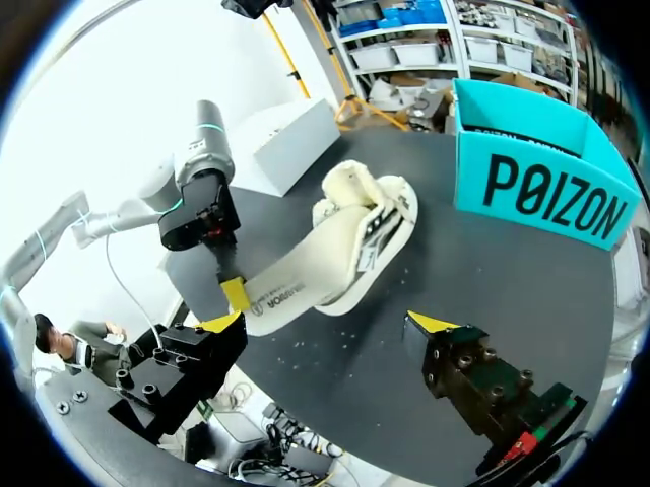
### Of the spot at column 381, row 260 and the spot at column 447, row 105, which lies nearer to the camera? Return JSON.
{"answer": "spot at column 381, row 260"}

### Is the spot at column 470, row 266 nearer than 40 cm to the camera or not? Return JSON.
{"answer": true}

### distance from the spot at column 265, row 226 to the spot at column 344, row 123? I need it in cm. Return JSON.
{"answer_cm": 220.4}

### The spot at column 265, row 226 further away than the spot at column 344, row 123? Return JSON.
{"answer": false}

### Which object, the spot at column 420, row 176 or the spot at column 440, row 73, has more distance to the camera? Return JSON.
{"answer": "spot at column 440, row 73"}

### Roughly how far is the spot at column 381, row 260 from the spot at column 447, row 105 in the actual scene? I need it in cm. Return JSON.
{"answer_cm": 179.0}

